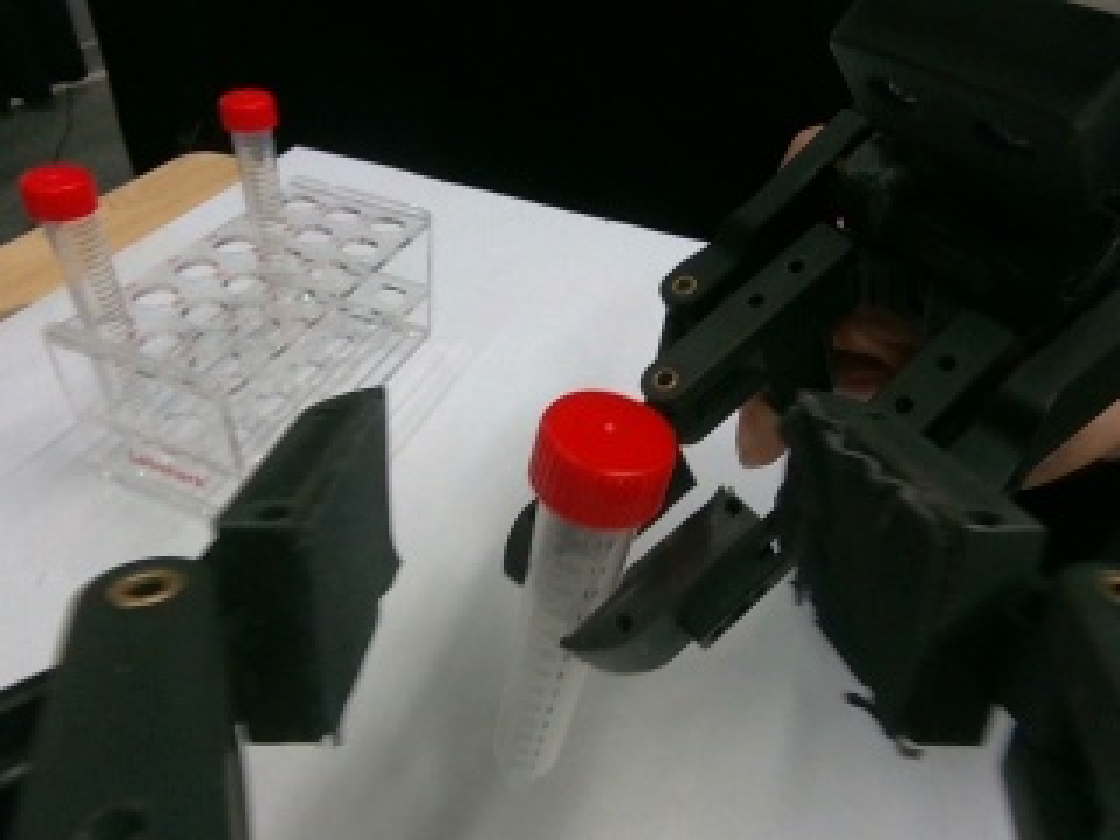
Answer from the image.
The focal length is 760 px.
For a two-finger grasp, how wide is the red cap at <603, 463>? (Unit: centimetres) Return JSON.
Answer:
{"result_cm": 2.0}
